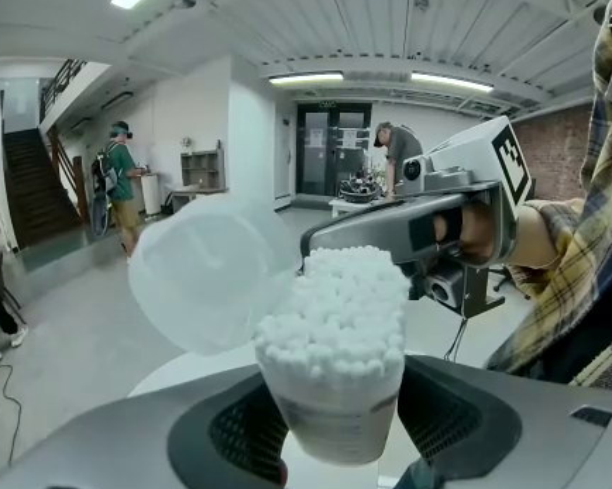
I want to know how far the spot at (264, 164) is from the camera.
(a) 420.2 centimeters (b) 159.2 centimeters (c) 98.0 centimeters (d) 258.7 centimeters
(a) 420.2 centimeters
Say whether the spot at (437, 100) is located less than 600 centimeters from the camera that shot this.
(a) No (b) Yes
(b) Yes
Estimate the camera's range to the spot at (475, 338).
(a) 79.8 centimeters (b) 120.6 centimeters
(b) 120.6 centimeters
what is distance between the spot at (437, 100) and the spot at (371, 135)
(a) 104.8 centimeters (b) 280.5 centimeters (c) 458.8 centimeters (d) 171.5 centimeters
(d) 171.5 centimeters
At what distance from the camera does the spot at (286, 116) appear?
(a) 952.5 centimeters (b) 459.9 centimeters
(b) 459.9 centimeters
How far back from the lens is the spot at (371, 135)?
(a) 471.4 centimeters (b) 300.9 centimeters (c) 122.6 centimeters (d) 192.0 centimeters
(a) 471.4 centimeters
